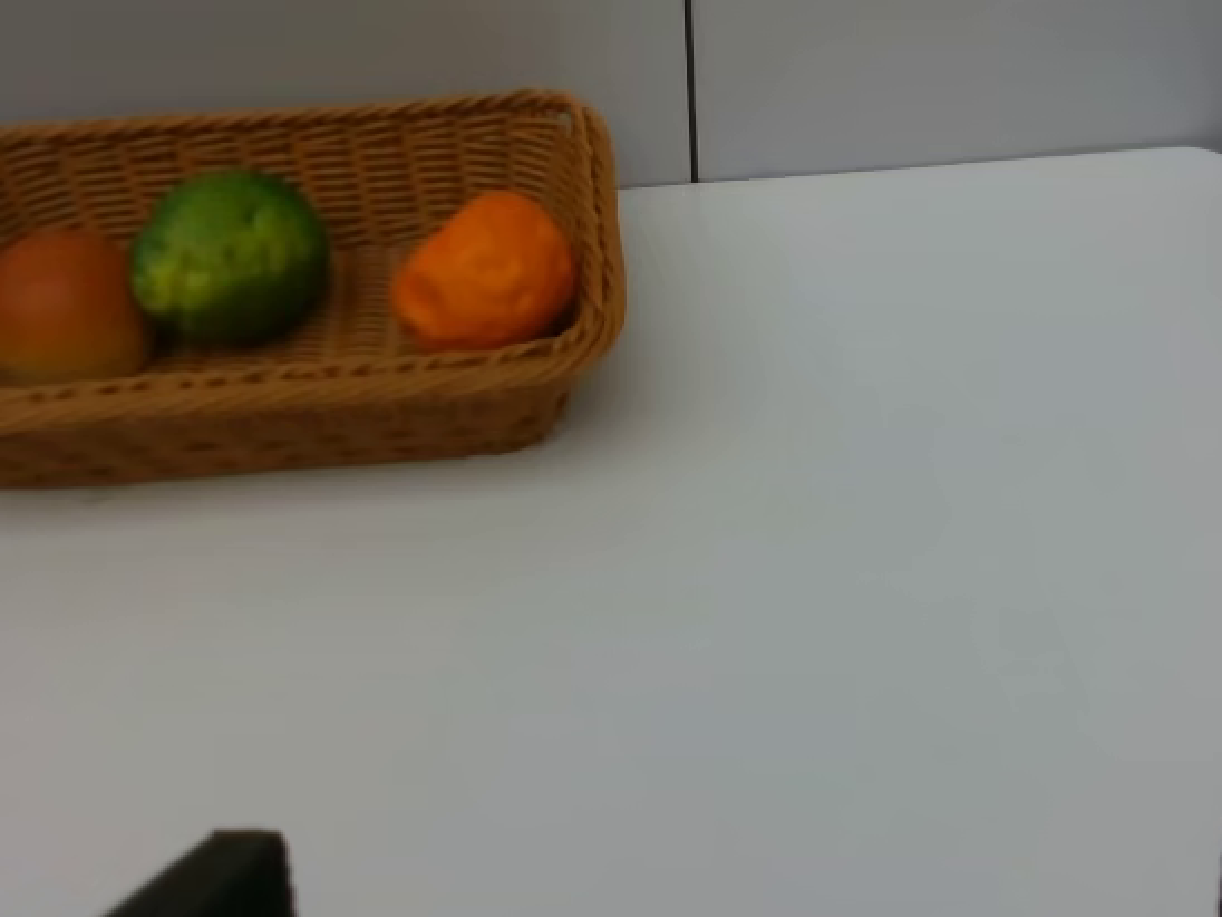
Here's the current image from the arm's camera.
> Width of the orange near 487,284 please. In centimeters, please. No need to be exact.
7 cm.
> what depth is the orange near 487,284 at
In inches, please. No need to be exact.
20 in.
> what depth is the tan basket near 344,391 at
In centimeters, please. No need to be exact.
49 cm.
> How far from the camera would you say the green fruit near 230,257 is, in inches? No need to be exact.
22 in.
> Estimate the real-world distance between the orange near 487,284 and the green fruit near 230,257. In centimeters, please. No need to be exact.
12 cm.
